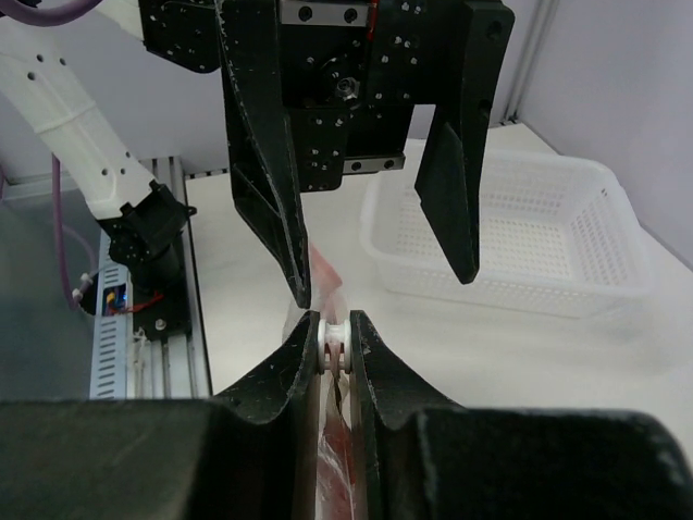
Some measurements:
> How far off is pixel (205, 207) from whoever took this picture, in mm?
Approximately 707 millimeters
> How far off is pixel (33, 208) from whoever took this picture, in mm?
Approximately 693 millimeters
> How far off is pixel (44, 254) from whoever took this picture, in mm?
Approximately 626 millimeters
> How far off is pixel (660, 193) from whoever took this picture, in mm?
Approximately 681 millimeters
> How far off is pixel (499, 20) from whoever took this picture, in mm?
Approximately 180 millimeters
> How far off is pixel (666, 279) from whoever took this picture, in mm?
Approximately 623 millimeters
